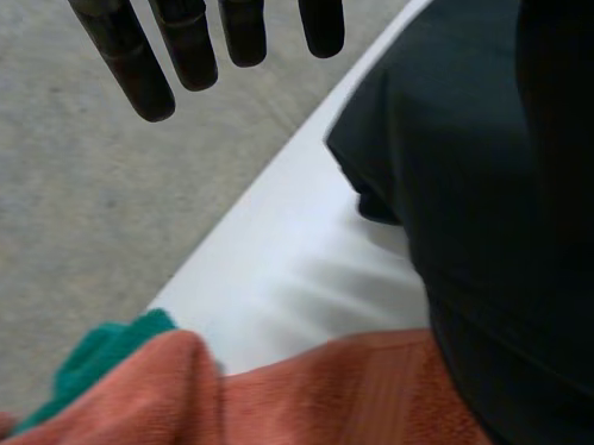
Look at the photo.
[request] how far is the surface at (138, 437) from the teal cloth seen at (95, 351) in real life
[reply] 0.137m.
[request] Can you tell if the teal cloth seen at (95, 351) is more than 0.2m away from the camera?
[reply] Yes.
[request] I want to know how far the surface at (11, 218) is from the camera.
[reply] 0.457m.
